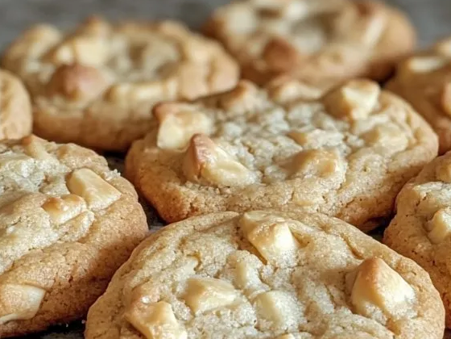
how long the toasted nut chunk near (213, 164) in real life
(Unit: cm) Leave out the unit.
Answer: 1.8
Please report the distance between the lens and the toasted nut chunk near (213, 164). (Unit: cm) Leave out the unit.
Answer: 40.9
